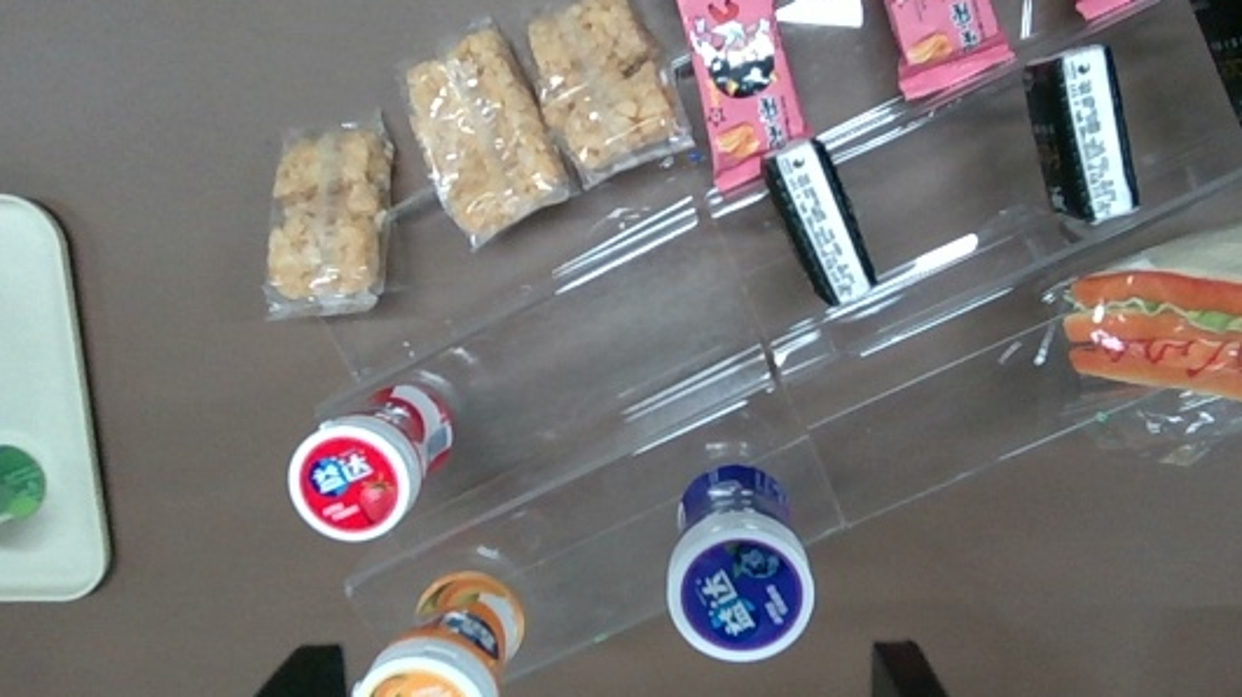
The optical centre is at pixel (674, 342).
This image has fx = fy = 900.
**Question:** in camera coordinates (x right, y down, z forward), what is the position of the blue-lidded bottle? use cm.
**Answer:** 2.4, 8.7, 33.4

